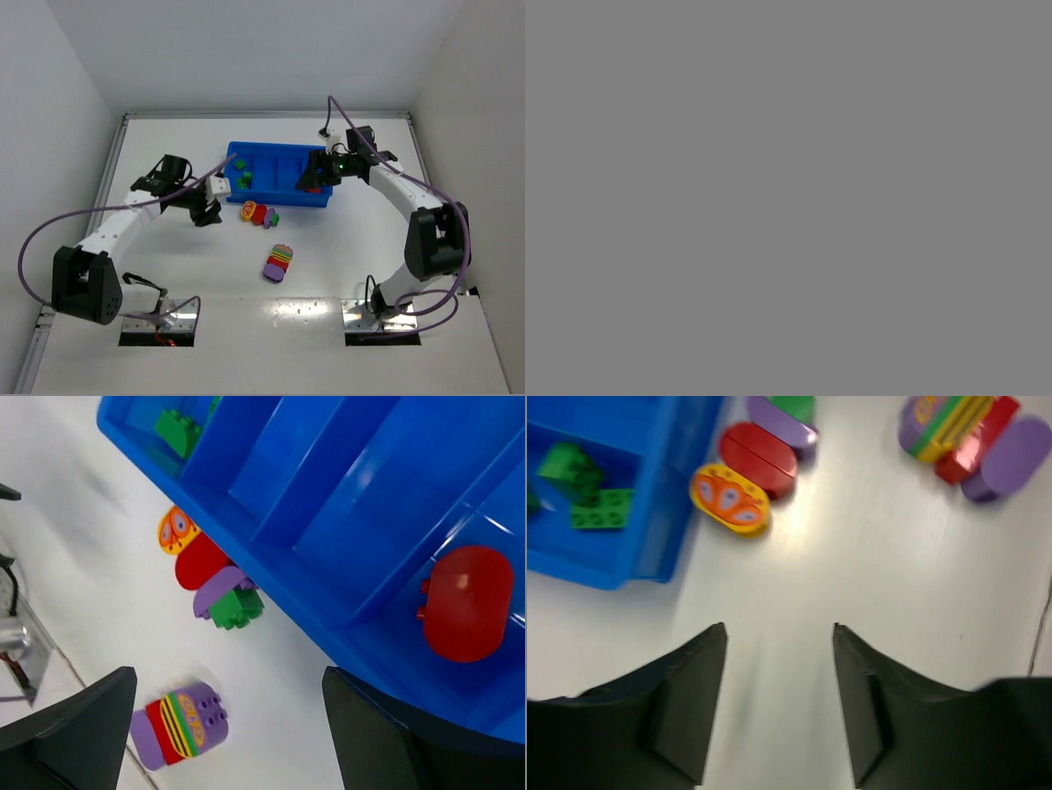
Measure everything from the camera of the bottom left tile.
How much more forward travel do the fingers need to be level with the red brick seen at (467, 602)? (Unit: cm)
Something like 4.8 cm.
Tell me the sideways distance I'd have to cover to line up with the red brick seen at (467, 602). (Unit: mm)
Close to 124 mm to the right.
